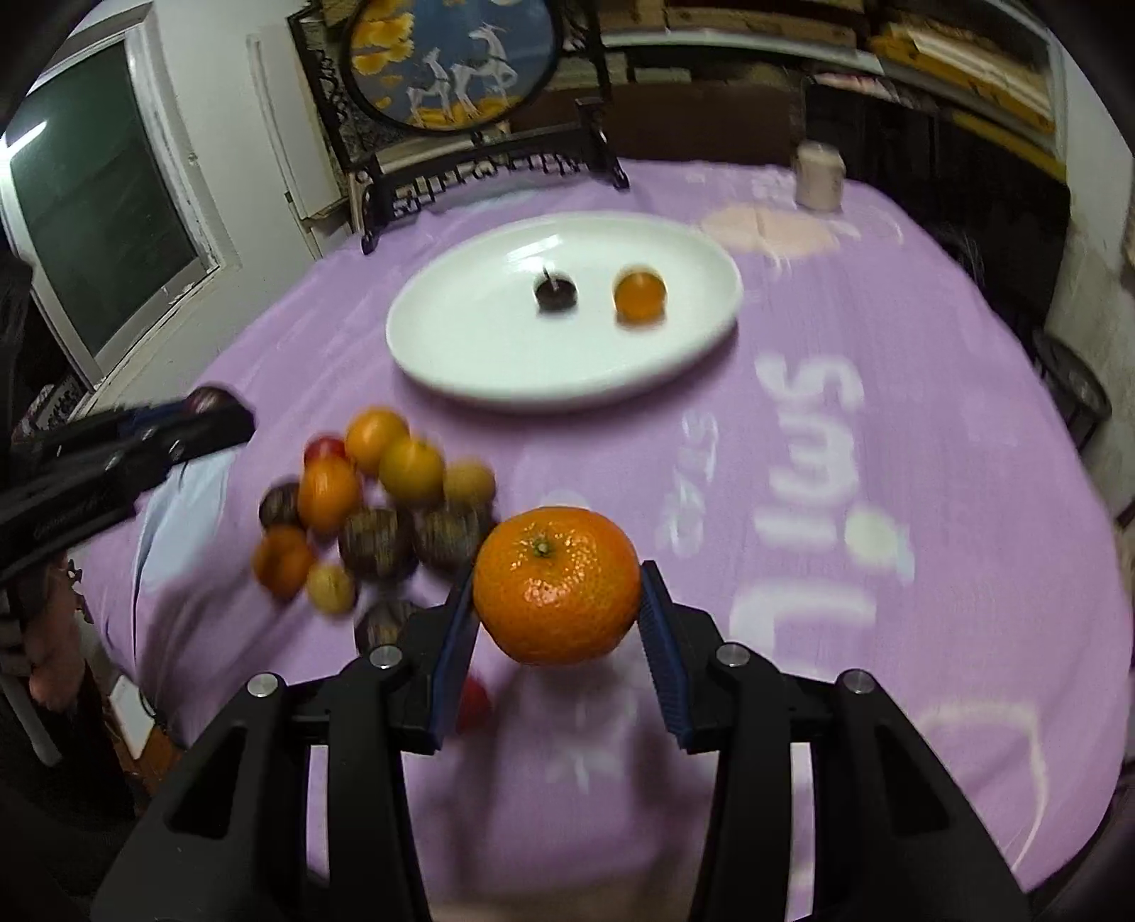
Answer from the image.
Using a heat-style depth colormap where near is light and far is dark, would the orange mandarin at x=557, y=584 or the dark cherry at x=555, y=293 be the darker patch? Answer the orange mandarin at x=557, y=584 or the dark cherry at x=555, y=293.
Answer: The dark cherry
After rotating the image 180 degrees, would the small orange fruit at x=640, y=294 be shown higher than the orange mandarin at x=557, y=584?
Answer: No
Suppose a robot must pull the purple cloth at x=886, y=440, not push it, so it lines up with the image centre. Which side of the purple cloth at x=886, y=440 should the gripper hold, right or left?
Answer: Left
